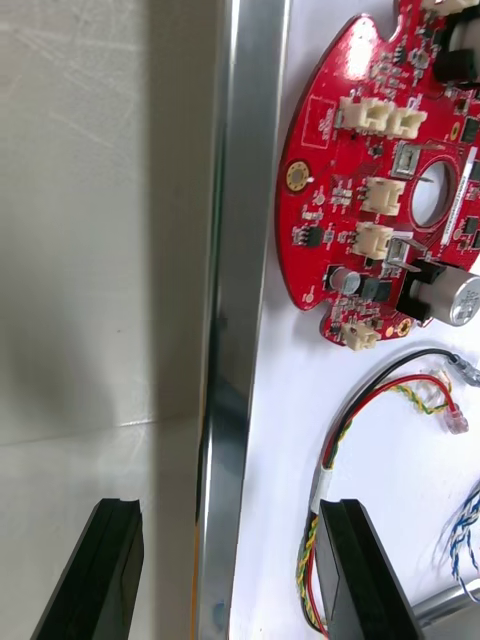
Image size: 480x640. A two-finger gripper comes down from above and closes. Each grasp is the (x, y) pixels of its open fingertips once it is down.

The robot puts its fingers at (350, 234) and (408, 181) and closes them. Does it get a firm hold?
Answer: No

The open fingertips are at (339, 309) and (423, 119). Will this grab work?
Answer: No

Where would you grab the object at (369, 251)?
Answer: [[347, 204], [408, 211]]

